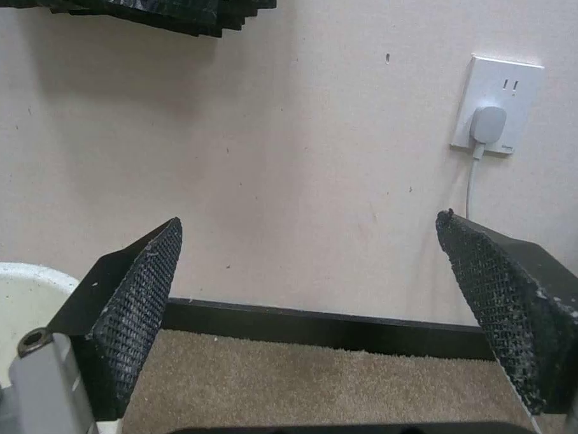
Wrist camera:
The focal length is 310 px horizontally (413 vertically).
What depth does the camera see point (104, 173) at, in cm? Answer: About 45.3 cm.
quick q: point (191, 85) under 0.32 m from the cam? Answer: Nope.
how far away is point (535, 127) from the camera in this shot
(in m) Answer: About 0.406 m.
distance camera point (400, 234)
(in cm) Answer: About 47.7 cm.
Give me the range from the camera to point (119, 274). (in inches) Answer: About 3.4 in.
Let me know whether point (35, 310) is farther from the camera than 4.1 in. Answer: Yep.
